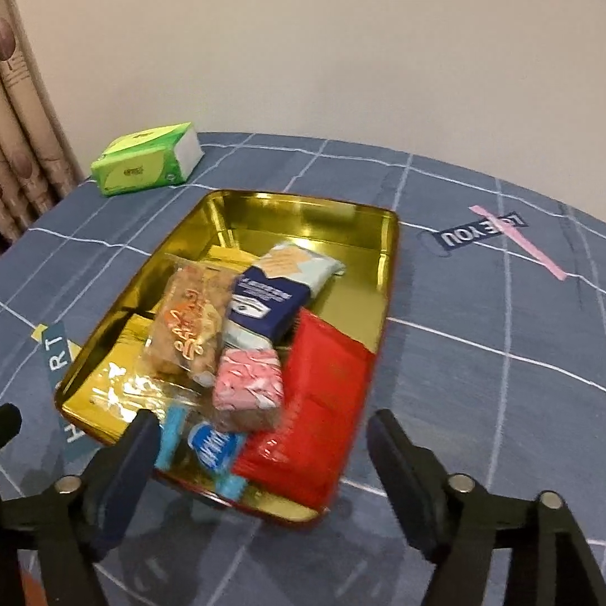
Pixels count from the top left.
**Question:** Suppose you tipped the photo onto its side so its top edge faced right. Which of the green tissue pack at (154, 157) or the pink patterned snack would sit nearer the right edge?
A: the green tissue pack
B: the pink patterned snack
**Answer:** A

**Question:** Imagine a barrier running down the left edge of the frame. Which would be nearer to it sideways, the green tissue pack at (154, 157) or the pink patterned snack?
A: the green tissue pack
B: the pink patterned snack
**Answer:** A

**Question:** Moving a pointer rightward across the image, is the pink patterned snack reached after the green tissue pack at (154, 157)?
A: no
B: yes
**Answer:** B

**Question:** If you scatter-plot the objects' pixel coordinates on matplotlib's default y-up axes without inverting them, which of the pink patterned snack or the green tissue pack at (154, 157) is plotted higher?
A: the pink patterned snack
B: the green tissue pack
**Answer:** A

